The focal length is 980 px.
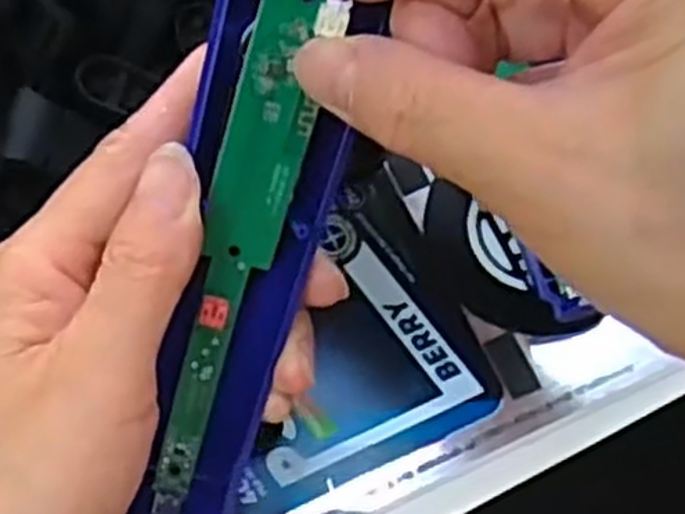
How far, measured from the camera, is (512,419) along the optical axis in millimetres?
316

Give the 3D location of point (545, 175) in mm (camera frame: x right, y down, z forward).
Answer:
(38, -15, 196)

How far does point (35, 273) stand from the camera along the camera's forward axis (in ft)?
0.709

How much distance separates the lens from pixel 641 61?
0.194m

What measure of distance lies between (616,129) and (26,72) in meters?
0.177

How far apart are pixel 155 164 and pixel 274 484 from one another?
0.401 feet

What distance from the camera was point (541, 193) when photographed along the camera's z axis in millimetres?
197

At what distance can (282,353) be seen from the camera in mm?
245

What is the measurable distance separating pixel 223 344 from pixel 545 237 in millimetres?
89

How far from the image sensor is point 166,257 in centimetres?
21.8

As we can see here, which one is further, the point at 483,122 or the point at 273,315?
the point at 273,315

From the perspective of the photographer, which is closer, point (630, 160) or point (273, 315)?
point (630, 160)

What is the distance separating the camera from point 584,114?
196 millimetres

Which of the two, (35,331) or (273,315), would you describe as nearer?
(35,331)

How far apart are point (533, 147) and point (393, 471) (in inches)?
5.67

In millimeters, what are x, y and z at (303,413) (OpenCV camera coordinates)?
(-13, 50, 311)

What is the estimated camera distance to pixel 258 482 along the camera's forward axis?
302 mm

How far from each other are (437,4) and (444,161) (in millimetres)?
38

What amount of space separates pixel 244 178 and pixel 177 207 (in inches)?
0.75

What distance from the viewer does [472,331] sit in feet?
1.057

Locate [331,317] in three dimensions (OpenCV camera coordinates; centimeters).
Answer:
(-0.5, 2.0, 32.0)
